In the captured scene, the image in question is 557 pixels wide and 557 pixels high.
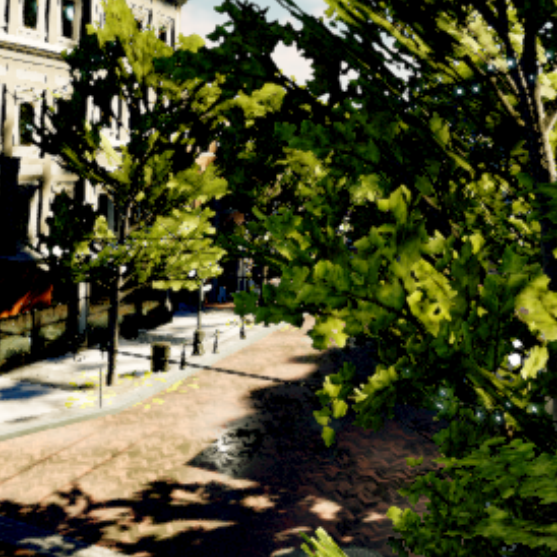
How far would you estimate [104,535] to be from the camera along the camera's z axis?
13507mm

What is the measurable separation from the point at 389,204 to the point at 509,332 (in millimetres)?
1258

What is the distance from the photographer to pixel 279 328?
1111 inches

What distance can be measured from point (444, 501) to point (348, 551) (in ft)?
24.8

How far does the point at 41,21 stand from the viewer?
20624mm

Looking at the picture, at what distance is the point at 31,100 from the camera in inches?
820

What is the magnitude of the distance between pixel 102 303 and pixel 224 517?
12.8 metres

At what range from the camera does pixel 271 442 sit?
1749 centimetres

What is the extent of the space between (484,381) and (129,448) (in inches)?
571

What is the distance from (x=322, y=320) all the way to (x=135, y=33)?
51.7 ft

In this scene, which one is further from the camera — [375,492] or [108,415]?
[108,415]

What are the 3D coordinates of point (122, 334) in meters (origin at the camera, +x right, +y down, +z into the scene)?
(-5.76, 1.85, 25.74)

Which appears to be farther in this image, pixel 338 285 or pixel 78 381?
pixel 78 381

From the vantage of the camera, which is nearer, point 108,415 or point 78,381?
point 108,415

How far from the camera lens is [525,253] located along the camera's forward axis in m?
13.6

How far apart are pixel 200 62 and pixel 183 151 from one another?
49.3ft

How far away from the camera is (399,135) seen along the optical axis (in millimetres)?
5266

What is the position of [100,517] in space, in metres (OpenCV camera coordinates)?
(-3.41, 4.45, 14.11)

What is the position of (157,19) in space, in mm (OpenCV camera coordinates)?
(-4915, -10535, 25185)

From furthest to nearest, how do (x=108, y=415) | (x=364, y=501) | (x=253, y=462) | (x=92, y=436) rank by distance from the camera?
(x=108, y=415)
(x=92, y=436)
(x=253, y=462)
(x=364, y=501)

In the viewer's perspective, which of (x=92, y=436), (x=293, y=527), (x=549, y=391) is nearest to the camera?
(x=549, y=391)

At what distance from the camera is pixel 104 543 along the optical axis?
1325 cm

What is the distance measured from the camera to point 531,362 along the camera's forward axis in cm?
420
